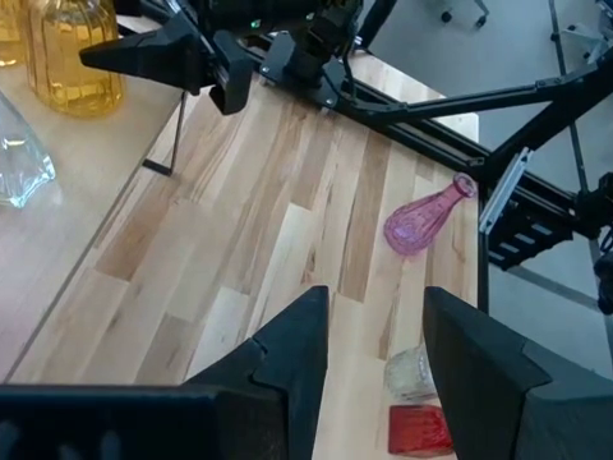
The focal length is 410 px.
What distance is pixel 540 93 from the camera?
0.559m

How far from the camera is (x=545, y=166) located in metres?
2.409

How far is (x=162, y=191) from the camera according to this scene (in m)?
0.505

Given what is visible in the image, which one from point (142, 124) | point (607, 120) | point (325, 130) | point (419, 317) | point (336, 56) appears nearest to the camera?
point (142, 124)

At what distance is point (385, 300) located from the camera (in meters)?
0.545

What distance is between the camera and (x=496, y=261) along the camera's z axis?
0.882m

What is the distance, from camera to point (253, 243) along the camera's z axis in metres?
0.516

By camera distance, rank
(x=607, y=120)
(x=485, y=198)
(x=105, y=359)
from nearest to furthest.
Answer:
1. (x=105, y=359)
2. (x=485, y=198)
3. (x=607, y=120)

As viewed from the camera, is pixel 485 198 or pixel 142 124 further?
pixel 485 198

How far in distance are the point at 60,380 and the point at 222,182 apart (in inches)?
10.73

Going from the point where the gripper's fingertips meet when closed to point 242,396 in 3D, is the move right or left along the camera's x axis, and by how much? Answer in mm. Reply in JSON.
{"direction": "left", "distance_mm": 26}

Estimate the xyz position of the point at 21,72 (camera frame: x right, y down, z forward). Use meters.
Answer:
(-0.224, -0.125, 0.346)

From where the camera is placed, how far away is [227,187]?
540mm

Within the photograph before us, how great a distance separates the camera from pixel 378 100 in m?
0.697

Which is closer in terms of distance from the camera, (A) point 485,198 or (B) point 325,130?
(B) point 325,130

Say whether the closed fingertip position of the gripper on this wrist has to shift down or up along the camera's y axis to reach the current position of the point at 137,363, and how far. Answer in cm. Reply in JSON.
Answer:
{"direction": "down", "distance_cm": 11.0}

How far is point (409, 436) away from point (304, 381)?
43.0 centimetres

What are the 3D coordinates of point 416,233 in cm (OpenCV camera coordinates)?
(15.6, 0.4, 57.3)

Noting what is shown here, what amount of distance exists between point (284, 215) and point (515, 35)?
332.8cm

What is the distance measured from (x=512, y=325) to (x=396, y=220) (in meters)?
1.372

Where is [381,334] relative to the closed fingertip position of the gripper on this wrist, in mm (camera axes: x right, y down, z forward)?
(76, 113, 413)

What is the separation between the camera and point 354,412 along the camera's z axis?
464 millimetres

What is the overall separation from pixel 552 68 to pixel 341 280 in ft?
11.092

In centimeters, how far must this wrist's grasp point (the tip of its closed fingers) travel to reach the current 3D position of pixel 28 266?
26.9

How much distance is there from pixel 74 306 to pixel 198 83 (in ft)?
0.825

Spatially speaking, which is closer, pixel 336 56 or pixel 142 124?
pixel 142 124

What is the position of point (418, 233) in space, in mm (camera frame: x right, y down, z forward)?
(158, 4, 572)
